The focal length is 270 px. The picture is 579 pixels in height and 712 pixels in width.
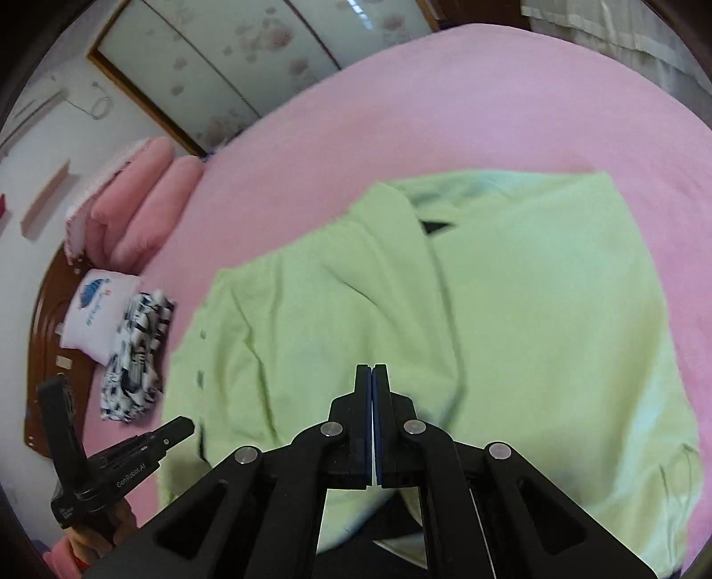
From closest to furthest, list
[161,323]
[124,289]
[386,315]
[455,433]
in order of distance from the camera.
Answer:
1. [455,433]
2. [386,315]
3. [161,323]
4. [124,289]

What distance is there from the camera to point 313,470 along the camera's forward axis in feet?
0.208

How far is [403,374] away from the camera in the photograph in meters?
0.181

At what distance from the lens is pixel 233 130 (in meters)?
1.884

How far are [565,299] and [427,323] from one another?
0.352ft

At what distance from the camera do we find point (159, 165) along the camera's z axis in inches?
37.97

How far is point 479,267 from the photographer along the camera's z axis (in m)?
0.203

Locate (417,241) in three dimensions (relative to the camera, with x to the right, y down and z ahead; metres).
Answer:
(0.051, -0.054, 0.230)

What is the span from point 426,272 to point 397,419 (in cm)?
14.3

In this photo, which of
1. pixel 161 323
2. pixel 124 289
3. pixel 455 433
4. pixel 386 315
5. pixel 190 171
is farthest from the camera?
pixel 190 171

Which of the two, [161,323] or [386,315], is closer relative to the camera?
[386,315]

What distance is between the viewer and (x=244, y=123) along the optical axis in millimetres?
1848

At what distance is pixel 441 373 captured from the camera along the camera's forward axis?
6.78 inches

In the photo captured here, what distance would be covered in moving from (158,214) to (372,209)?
1.164m

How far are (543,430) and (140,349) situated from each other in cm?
61.7

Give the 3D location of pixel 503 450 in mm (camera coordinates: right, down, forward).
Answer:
(45, 46, 67)

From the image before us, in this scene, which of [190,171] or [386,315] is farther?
[190,171]

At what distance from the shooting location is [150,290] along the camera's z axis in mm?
751

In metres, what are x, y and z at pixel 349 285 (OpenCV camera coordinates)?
(-0.009, -0.016, 0.249)

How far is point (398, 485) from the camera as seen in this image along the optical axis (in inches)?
2.68

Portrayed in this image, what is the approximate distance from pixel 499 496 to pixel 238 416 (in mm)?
257

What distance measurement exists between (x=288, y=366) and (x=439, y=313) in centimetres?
14.1

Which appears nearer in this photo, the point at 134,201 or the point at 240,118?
the point at 134,201
